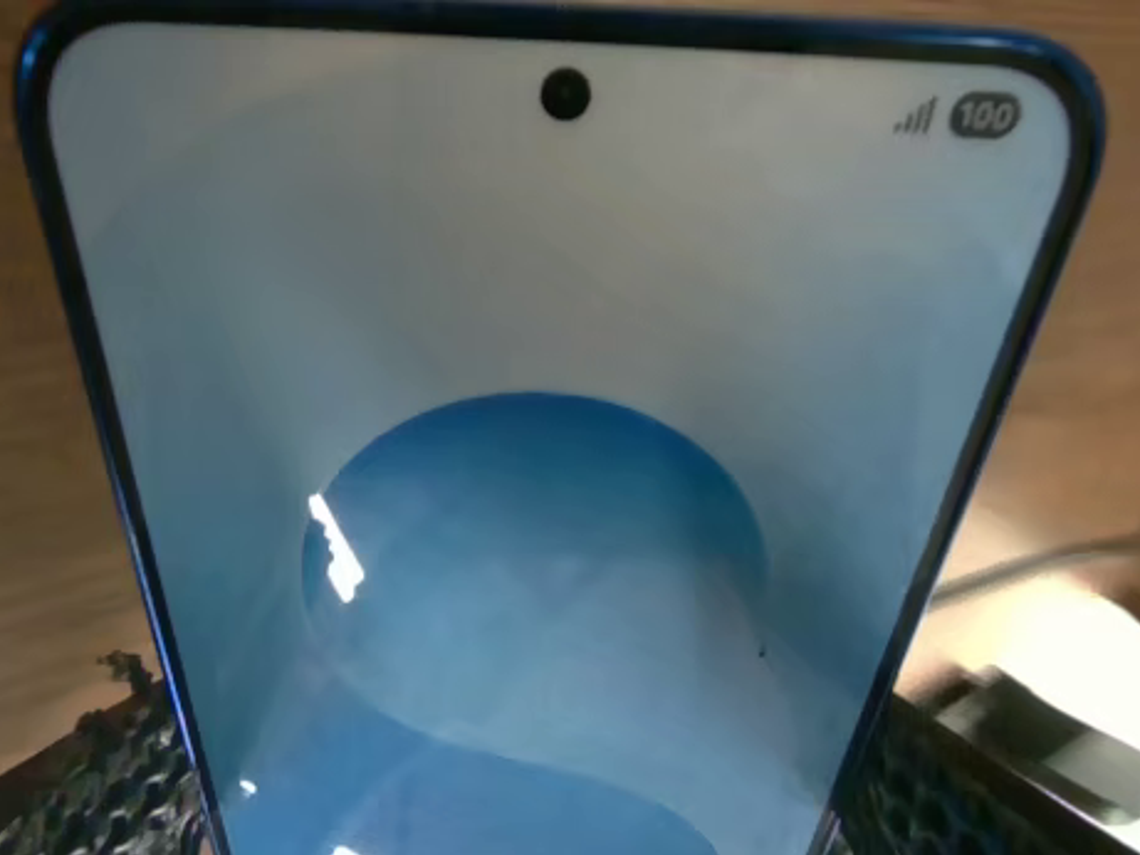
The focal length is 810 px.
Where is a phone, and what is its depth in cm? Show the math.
Position in the image: (555, 285)
Opposite edges: (101, 440), (979, 455)
Span in the image = sqrt((979 - 101)**2 + (455 - 440)**2) = 878 px
Real span ~ 8.1 cm
Distance from the camera = focal length * real span / span in the image = 810 * 8.1 / 878 = 7.5 cm
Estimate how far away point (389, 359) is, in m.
0.07
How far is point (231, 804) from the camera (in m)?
0.10
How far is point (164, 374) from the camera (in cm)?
7.1
